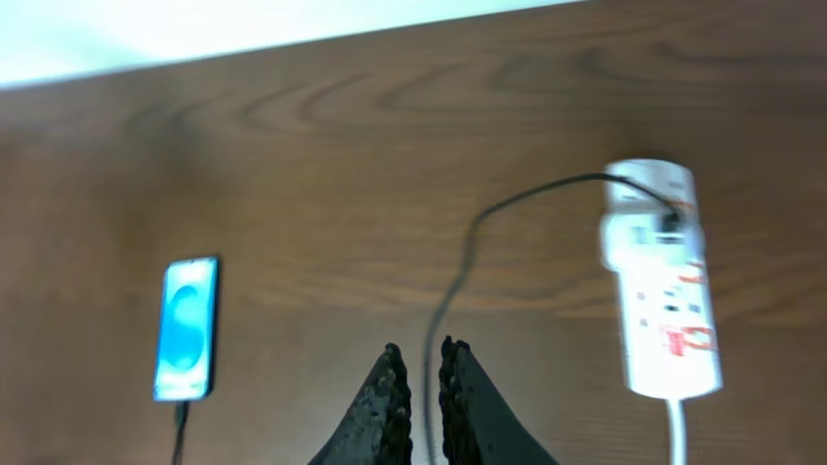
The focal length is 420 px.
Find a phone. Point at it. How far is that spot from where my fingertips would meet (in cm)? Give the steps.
Where the fingertips would meet: at (408, 384), depth ≈ 9.5 cm
Phone: at (190, 277), depth ≈ 50.0 cm
Forward = object depth - fingertip depth = 50.0 - 9.5 = 40.5 cm
Right of the fingertips ≈ -26.2 cm
Down from the fingertips ≈ 2.1 cm
Straight-line distance = √(forward² + right² + down²) = √(40.5² + (-26.2)² + 2.1²) = 48.3 cm
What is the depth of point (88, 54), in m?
0.614
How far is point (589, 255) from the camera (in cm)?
39.9
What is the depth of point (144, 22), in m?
0.543
